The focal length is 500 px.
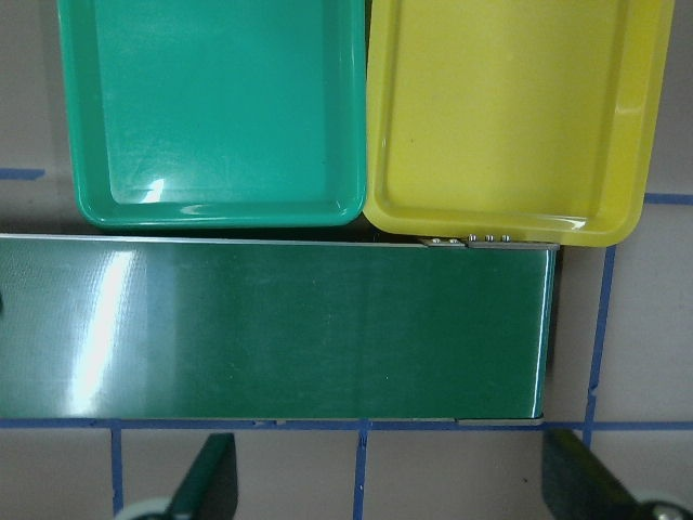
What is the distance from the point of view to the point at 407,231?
1.491 ft

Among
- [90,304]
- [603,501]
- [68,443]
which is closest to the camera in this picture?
[603,501]

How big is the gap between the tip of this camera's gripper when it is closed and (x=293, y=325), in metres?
0.266

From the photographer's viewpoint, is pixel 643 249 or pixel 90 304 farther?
pixel 643 249

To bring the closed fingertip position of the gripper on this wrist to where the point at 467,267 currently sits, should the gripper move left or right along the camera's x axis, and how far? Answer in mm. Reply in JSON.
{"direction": "right", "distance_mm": 88}

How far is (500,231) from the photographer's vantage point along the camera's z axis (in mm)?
464

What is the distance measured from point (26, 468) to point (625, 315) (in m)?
0.627

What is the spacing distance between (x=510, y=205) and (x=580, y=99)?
0.118m

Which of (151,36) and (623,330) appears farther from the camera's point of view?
(623,330)

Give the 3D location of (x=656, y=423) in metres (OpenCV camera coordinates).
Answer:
(0.334, 0.174, 0.541)

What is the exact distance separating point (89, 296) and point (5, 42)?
0.782ft

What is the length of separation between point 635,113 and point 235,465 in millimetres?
476

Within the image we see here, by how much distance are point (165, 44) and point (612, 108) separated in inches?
16.31

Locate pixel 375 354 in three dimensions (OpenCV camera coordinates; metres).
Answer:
(0.023, 0.079, 0.429)

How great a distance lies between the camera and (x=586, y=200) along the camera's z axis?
0.490 metres

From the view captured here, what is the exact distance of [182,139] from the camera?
45.5cm

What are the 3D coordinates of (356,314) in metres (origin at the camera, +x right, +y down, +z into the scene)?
(0.008, 0.044, 0.422)

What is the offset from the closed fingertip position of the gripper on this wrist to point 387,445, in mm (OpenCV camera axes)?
(29, 133, 361)

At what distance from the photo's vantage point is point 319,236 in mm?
477

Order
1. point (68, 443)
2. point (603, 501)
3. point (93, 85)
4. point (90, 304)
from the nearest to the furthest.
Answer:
point (603, 501) → point (90, 304) → point (93, 85) → point (68, 443)

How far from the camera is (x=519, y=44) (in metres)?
0.461

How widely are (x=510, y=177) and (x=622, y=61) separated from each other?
14.7cm

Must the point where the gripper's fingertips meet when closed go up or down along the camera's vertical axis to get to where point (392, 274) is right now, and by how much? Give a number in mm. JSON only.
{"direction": "up", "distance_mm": 47}

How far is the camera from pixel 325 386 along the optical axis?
16.95 inches

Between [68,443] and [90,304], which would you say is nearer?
[90,304]

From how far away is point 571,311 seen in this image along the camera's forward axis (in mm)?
512

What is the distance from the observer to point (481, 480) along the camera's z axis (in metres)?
0.536
